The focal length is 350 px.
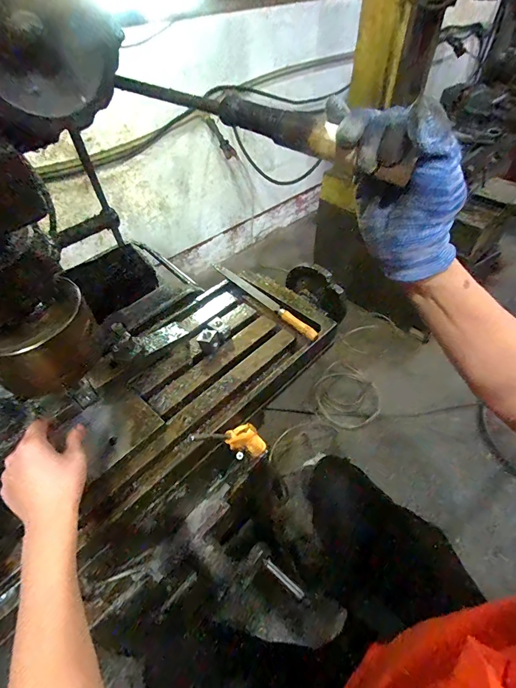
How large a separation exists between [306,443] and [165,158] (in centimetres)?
139.9

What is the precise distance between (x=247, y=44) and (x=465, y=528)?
2105 millimetres

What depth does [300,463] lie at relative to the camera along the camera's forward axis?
1175mm

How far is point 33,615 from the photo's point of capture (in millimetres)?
272

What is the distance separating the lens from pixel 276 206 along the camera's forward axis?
2.314 metres

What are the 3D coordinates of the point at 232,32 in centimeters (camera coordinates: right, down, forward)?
(-10.8, -131.2, 148.3)

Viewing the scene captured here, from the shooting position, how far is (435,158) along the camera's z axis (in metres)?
0.215

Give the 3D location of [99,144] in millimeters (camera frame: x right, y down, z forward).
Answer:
(-638, -802, 1414)

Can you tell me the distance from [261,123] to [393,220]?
1.898m

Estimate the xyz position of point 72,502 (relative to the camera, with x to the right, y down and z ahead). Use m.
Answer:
(-0.179, 0.153, 0.339)

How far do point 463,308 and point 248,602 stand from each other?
53.9cm

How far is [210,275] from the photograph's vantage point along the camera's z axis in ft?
7.140

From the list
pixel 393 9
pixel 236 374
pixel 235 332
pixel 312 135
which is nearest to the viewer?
pixel 312 135

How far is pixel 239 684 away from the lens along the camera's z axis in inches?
19.10

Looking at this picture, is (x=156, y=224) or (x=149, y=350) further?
(x=156, y=224)

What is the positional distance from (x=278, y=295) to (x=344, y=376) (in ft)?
3.178

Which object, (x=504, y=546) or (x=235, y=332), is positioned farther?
(x=504, y=546)

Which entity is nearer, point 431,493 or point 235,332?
point 235,332

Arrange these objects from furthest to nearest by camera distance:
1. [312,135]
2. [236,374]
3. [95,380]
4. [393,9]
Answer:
[393,9]
[236,374]
[95,380]
[312,135]

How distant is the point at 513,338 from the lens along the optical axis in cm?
31.1

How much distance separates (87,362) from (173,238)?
5.004 ft

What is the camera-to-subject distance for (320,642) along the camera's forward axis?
0.531 metres

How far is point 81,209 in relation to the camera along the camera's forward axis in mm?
1435
